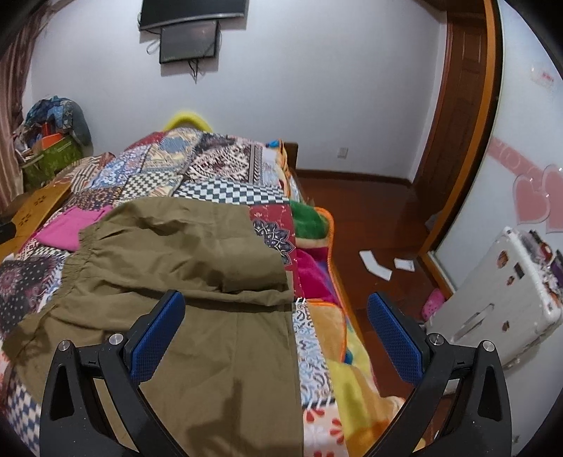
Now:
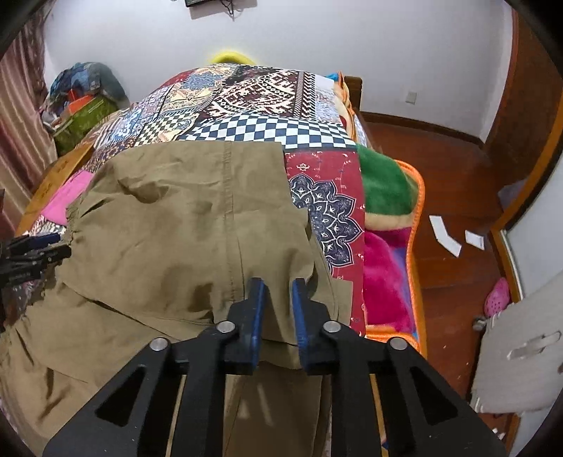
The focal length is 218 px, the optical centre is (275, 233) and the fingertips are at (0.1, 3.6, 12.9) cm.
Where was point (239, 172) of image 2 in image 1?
[224, 218]
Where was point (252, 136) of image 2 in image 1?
[224, 196]
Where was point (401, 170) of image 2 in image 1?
[317, 212]
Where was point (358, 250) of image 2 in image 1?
[293, 257]
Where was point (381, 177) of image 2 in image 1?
[304, 217]
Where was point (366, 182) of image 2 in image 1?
[295, 221]
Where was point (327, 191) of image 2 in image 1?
[273, 227]
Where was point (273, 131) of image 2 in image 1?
[238, 193]
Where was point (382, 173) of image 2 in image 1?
[305, 215]
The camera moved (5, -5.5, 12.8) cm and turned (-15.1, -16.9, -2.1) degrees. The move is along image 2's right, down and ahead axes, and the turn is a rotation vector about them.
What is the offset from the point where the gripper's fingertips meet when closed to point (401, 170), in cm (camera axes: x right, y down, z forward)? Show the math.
In image 1: (317, 212)
Lens distortion: too large to triangulate
Depth ≈ 25.4 cm
Right of the camera ≈ 17.4 cm
Down from the camera ≈ -8.7 cm
From the fingertips = (right, down, depth) − fingertips = (17.4, -8.7, 25.4) − (0.1, 3.6, 12.9) = (17.3, -12.3, 12.5) cm
Between the fingers? no
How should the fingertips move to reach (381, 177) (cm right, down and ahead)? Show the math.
In image 1: (304, 217)
Lens distortion: too large to triangulate
Depth ≈ 25.5 cm
Right of the camera ≈ 14.1 cm
Down from the camera ≈ -7.4 cm
From the fingertips = (right, down, depth) − fingertips = (14.1, -7.4, 25.5) − (0.1, 3.6, 12.9) = (14.0, -11.0, 12.6) cm
Between the fingers? no
